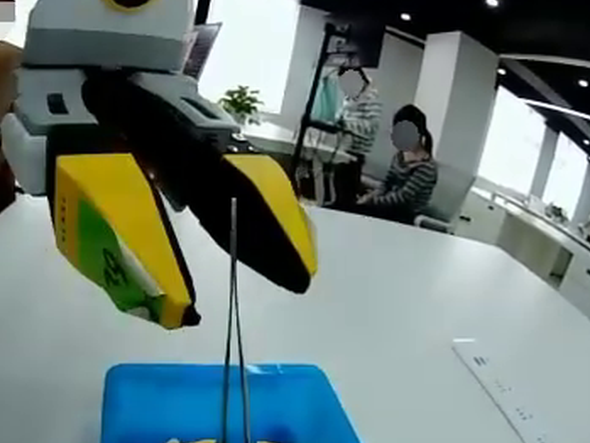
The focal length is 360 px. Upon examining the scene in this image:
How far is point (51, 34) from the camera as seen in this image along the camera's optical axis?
4.15 inches

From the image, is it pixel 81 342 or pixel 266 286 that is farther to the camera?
pixel 266 286

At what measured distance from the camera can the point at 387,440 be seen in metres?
0.212

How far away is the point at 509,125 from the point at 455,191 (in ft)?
11.550

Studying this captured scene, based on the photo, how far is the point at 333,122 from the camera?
184.9cm

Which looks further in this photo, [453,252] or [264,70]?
[264,70]

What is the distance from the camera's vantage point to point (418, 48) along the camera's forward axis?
4.346 m

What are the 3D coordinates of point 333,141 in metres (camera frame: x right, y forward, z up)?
(0.256, 2.257, 0.519)

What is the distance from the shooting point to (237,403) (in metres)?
0.182

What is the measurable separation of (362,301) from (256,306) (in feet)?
0.440

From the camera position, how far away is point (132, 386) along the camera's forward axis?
0.495 feet

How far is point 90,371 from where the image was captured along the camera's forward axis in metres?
0.199

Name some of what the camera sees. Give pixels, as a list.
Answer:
- tweezers (245, 408)

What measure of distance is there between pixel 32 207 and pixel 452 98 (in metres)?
4.252

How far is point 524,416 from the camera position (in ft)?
0.865

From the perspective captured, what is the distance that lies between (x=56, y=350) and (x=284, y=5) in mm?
4654

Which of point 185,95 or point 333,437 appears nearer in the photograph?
point 185,95

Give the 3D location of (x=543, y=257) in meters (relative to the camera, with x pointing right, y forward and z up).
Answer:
(2.334, 2.736, -0.212)
